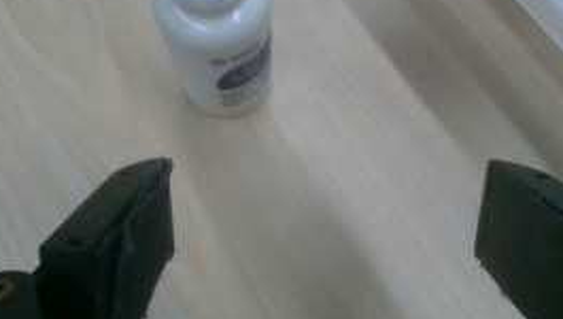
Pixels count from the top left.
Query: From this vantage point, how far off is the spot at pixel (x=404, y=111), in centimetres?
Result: 16.4 cm.
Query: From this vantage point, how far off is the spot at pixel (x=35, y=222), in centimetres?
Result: 14.9 cm.
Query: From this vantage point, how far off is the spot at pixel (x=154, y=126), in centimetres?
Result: 15.9 cm.
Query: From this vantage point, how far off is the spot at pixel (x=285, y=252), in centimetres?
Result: 15.0 cm.
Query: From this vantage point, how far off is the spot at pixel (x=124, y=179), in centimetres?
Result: 8.8 cm.
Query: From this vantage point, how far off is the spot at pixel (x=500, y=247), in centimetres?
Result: 9.3 cm.
